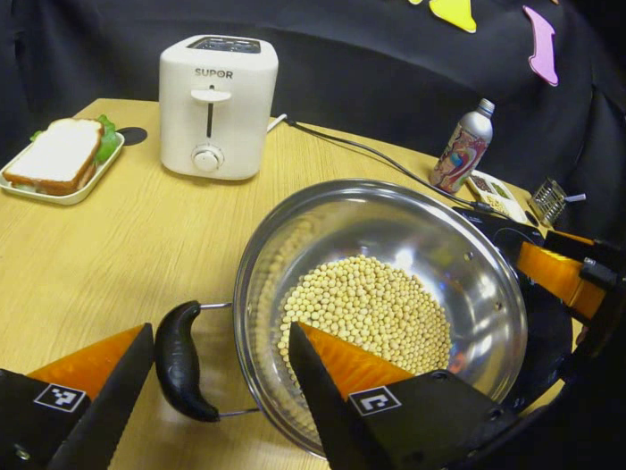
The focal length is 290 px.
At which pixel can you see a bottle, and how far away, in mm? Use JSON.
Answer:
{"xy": [463, 148], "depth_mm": 376}

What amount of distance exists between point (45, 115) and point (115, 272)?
0.52 m

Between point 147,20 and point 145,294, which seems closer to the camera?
point 145,294

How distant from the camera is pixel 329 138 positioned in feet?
1.39

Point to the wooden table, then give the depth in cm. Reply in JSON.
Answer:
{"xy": [37, 269], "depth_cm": 15.1}

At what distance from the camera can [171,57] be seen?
174 mm

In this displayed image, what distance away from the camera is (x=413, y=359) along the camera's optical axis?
0.22 meters

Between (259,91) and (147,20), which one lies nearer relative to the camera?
(259,91)

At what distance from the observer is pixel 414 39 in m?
0.41

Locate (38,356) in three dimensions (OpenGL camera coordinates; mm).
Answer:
(-177, -109, -113)

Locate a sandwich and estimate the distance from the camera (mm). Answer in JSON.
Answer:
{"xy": [60, 156], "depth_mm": 192}

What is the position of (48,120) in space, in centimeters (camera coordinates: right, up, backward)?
(-52.7, 26.8, -35.2)

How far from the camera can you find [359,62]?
43.1 centimetres

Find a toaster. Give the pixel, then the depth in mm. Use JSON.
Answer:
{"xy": [216, 106], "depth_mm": 210}

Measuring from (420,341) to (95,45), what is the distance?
2.165ft

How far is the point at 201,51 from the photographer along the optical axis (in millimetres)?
186

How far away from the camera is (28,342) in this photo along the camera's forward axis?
114mm

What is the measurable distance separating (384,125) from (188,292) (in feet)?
1.71

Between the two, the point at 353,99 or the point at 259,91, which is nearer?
the point at 259,91

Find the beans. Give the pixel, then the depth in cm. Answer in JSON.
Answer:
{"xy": [368, 300], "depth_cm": 24.9}

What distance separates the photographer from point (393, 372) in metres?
0.11

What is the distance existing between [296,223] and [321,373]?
0.424 ft
